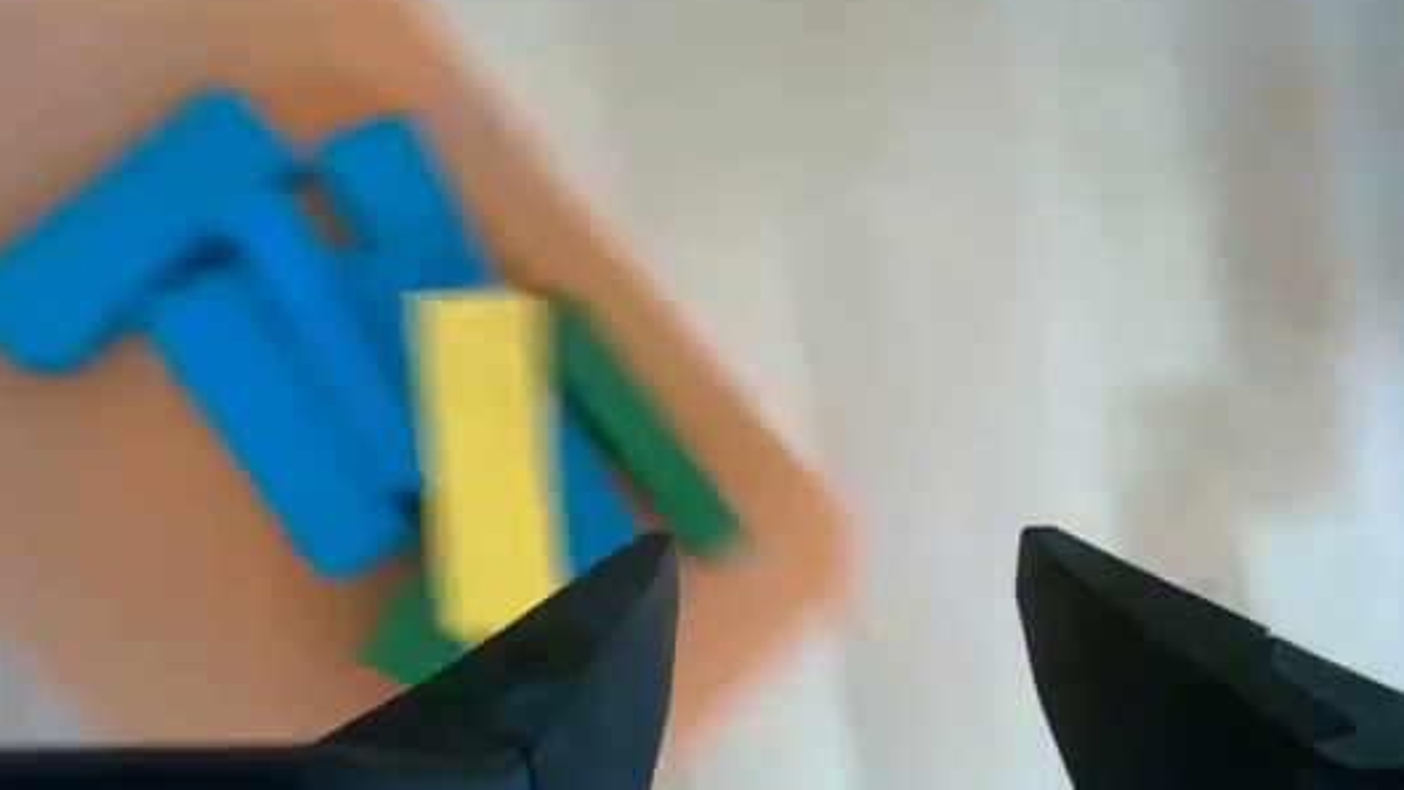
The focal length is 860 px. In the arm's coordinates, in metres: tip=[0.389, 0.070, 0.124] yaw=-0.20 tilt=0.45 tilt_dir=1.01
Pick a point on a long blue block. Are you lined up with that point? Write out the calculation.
Long blue block: at (54, 293)
Where the gripper would land: (719, 527)
Offset right in the image ≈ -0.148 m
Offset up in the image ≈ 0.052 m
Image right, in the arm's axes = (cos(yaw), sin(yaw)) = (cos(-0.20), sin(-0.20)) = (0.980, -0.199)
Image up, in the arm's axes = (-sin(yaw), cos(yaw)) = (0.199, 0.980)
Move = offset right * image right + offset up * image up = -0.148 * (0.980, -0.199) + 0.052 * (0.199, 0.980) = (-0.135, 0.080) m
Goal = tip + move = (0.389, 0.070) + (-0.135, 0.080) = (0.254, 0.150) m
Distance to move = sqrt((-0.135)^2 + 0.080^2) = 0.157 m
Lined up (within 0.02 m)? 0.157 >= 0.02, so no
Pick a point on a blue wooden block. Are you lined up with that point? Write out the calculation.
Blue wooden block: at (291, 264)
Where the gripper would land: (719, 527)
Offset right in the image ≈ -0.100 m
Offset up in the image ≈ 0.059 m
Image right, in the arm's axes = (cos(yaw), sin(yaw)) = (cos(-0.20), sin(-0.20)) = (0.980, -0.199)
Image up, in the arm's axes = (-sin(yaw), cos(yaw)) = (0.199, 0.980)
Move = offset right * image right + offset up * image up = -0.100 * (0.980, -0.199) + 0.059 * (0.199, 0.980) = (-0.086, 0.078) m
Goal = tip + move = (0.389, 0.070) + (-0.086, 0.078) = (0.303, 0.148) m
Distance to move = sqrt((-0.086)^2 + 0.078^2) = 0.116 m
Lined up (within 0.02 m)? 0.116 >= 0.02, so no
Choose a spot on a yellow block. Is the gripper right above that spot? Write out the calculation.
Yellow block: at (485, 381)
Where the gripper would land: (719, 527)
Offset right in the image ≈ -0.054 m
Offset up in the image ≈ 0.032 m
Image right, in the arm's axes = (cos(yaw), sin(yaw)) = (cos(-0.20), sin(-0.20)) = (0.980, -0.199)
Image up, in the arm's axes = (-sin(yaw), cos(yaw)) = (0.199, 0.980)
Move = offset right * image right + offset up * image up = -0.054 * (0.980, -0.199) + 0.032 * (0.199, 0.980) = (-0.047, 0.042) m
Goal = tip + move = (0.389, 0.070) + (-0.047, 0.042) = (0.342, 0.112) m
Distance to move = sqrt((-0.047)^2 + 0.042^2) = 0.063 m
Lined up (within 0.02 m)? 0.063 >= 0.02, so no
